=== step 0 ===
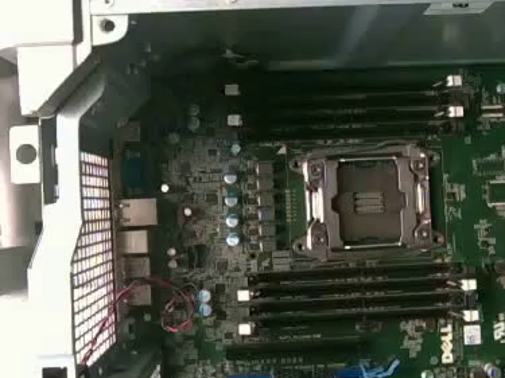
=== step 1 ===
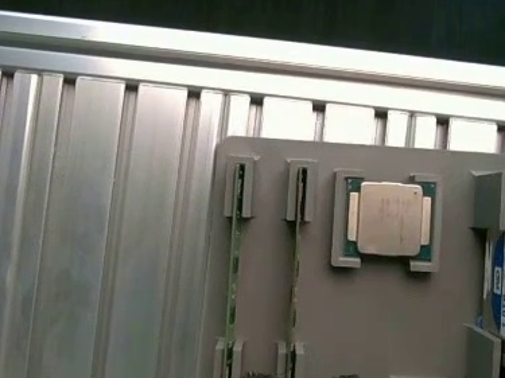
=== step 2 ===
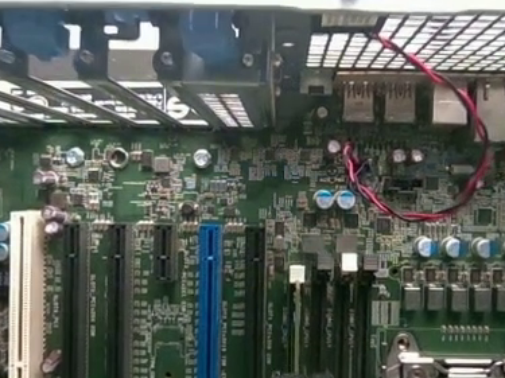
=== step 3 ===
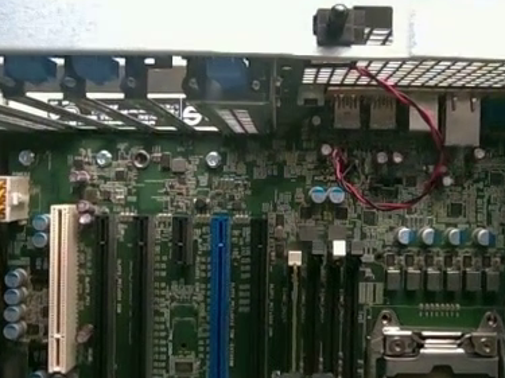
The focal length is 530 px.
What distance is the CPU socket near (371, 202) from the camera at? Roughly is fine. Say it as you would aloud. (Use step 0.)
Thirty-six centimetres.
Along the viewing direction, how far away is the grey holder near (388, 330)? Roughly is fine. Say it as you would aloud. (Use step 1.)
Thirty-two centimetres.
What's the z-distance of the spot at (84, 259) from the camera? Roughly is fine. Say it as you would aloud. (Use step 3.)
Twenty-nine centimetres.
